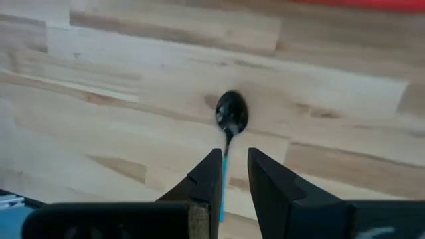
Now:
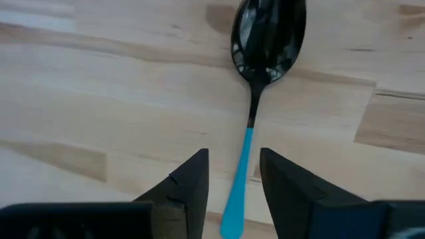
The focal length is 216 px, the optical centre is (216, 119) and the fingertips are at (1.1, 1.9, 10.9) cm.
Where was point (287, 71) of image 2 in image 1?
[244, 128]
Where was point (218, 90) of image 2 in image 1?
[209, 135]
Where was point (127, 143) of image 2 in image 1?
[159, 160]
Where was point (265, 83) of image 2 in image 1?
[234, 133]
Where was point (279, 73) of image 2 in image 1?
[239, 129]
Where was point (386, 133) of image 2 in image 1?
[298, 165]
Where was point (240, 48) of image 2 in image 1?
[220, 114]
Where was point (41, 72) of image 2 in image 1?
[118, 120]
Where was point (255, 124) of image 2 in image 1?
[228, 154]
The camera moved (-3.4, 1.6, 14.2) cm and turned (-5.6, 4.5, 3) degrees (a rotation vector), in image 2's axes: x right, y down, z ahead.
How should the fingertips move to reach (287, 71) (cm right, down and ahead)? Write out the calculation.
Same point in image 1: (244, 128)
Lens distortion: small
Without the rotation = (244, 128) rotated by (5.6, -4.5, -3) degrees = (227, 106)
Disparity in x = 227 - 287 = -60 px
Pixels from centre = 227 - 216 = 11 px
Depth = (focal length × move right - pixels from centre × move ahead) / disparity = (216 × (-3.4) - 11 × 14.2) / (-60) = (-734.4 - 156.2) / (-60) = -890.6 / (-60) = 14.8 cm
Right of the camera = (x - centre x) × depth / focal length = (287 - 216) × 14.8 / 216 = 4.9 cm
Down from the camera = (y - centre y) × depth / focal length = (71 - 119) × 14.8 / 216 = -3.3 cm
From the fingertips = (right, down, depth) - fingertips = (4.9, -3.3, 14.8) - (1.1, 1.9, 10.9) = (3.8, -5.2, 3.9) cm
Is that point where the fingertips would close? no
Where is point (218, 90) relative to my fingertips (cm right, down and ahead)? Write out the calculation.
Same point in image 1: (209, 135)
Lens distortion: small
Without the rotation = (209, 135) rotated by (5.6, -4.5, -3) degrees = (192, 115)
Disparity in x = 192 - 218 = -26 px
Pixels from centre = 192 - 216 = -24 px
Depth = (focal length × move right - pixels from centre × move ahead) / disparity = (216 × (-3.4) - (-24) × 14.2) / (-26) = (-734.4 - (-340.8)) / (-26) = -393.6 / (-26) = 15.1 cm
Right of the camera = (x - centre x) × depth / focal length = (218 - 216) × 15.1 / 216 = 0.1 cm
Down from the camera = (y - centre y) × depth / focal length = (90 - 119) × 15.1 / 216 = -2.0 cm
From the fingertips = (right, down, depth) - fingertips = (0.1, -2.0, 15.1) - (1.1, 1.9, 10.9) = (-1.0, -3.9, 4.2) cm
Is that point where the fingertips would close? no
